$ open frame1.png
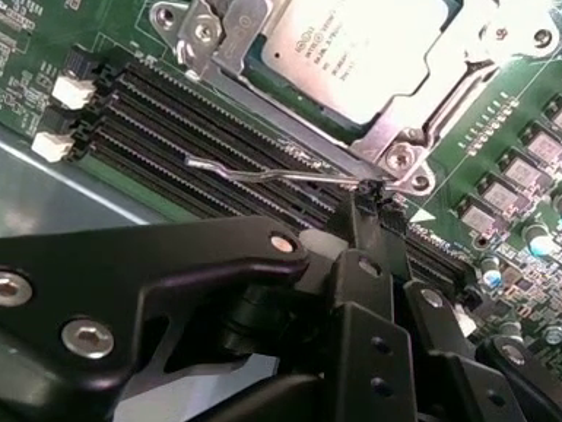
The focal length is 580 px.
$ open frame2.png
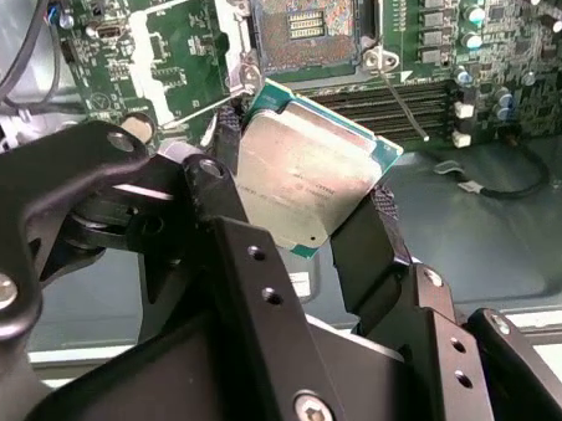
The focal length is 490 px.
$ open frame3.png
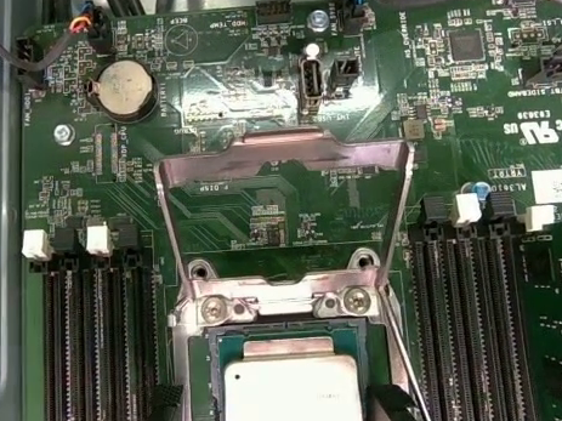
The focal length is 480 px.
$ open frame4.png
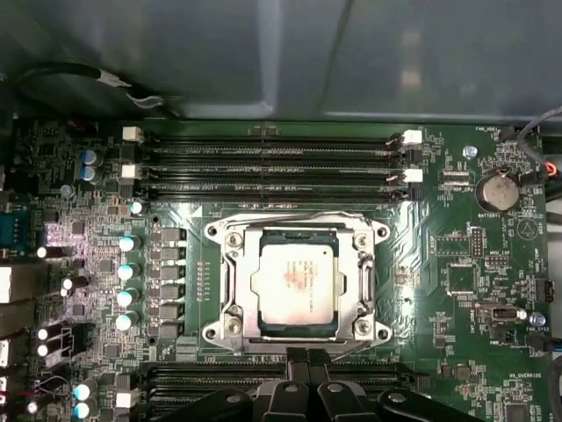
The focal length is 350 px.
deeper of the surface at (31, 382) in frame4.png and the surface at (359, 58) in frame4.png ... the surface at (31, 382) in frame4.png
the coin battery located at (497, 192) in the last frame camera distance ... 19.2 centimeters
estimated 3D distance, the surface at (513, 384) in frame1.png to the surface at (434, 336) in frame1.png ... 1.7 centimeters
